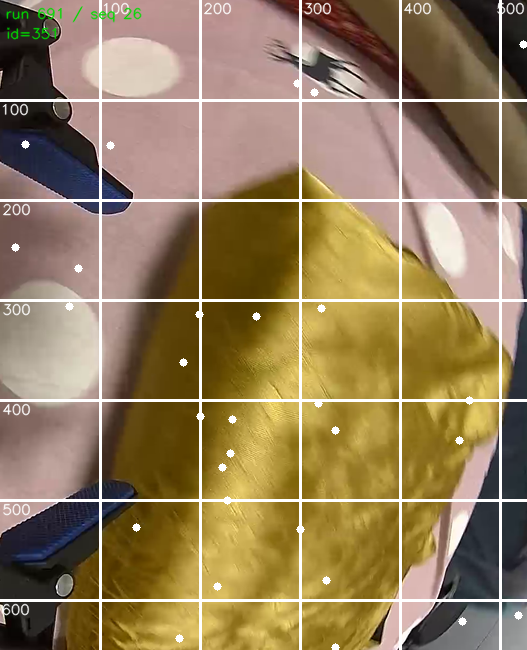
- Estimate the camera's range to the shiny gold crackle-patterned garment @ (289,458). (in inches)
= 4.6
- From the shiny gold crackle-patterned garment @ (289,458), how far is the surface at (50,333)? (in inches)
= 5.6
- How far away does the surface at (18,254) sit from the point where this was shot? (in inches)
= 5.9
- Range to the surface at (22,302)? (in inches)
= 5.9
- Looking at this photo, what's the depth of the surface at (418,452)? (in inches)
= 6.3
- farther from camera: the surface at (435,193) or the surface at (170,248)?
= surface at (435,193)
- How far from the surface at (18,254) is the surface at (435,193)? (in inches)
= 14.0
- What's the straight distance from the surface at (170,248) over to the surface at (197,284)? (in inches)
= 2.1
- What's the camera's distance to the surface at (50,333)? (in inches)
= 6.2
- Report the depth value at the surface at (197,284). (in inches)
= 5.8
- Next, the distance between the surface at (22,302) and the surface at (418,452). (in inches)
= 9.3
